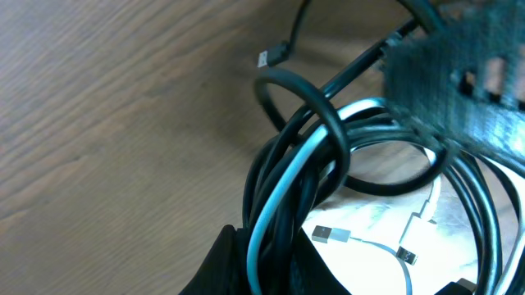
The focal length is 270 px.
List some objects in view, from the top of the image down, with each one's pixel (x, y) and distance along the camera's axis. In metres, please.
black cable connector: [280, 53], 0.217 m
white cable connector: [420, 229], 0.201 m

